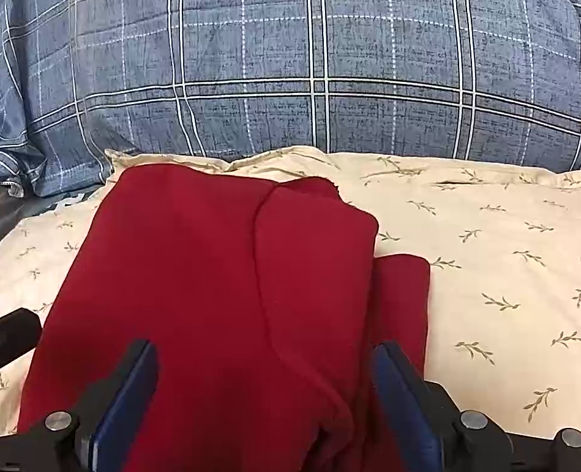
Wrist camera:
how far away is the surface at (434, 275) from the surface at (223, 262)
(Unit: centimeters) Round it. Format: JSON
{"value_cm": 15}
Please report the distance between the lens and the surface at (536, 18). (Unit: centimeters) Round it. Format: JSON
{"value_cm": 29}
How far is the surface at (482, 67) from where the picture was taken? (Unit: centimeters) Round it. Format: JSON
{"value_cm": 33}
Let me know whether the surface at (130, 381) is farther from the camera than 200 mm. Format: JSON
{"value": false}
